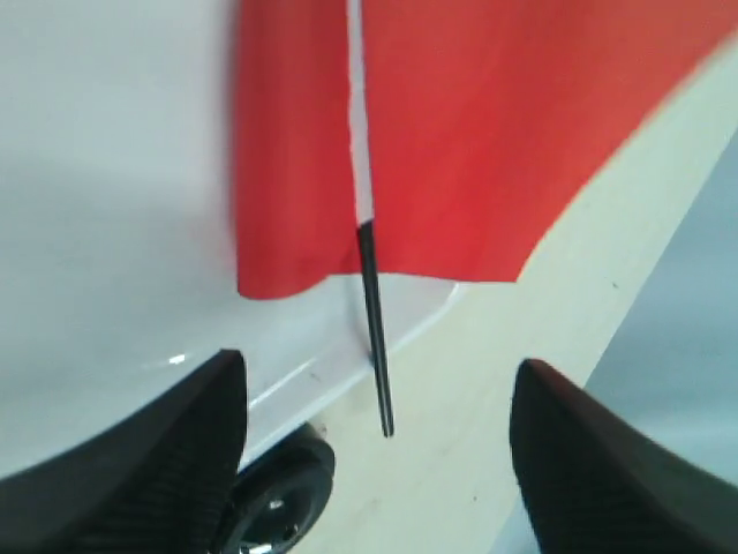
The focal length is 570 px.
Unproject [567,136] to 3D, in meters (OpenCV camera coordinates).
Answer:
(0.101, -0.059, 0.288)

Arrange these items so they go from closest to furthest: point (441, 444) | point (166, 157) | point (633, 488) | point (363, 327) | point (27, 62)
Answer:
point (633, 488)
point (27, 62)
point (166, 157)
point (363, 327)
point (441, 444)

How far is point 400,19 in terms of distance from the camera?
0.573 feet

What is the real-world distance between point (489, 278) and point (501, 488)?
0.208 meters

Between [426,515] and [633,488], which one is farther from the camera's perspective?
[426,515]

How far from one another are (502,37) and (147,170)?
14.0 cm

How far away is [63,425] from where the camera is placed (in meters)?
0.166

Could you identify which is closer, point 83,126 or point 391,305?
point 83,126

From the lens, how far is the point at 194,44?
14.0 centimetres

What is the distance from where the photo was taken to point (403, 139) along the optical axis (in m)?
0.200

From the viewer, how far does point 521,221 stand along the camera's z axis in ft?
0.970

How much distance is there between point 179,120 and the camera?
0.480 feet

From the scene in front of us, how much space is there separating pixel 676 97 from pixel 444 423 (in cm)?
25.3

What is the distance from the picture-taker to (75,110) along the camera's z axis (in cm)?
12.9

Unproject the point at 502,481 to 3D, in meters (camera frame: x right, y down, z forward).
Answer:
(0.023, 0.038, 0.096)

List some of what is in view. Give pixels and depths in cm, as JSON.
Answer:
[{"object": "red flag", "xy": [461, 128], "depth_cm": 22.1}, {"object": "white tray", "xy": [117, 231], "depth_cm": 14.9}]

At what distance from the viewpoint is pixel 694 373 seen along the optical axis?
93.0 cm

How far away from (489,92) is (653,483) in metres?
0.178
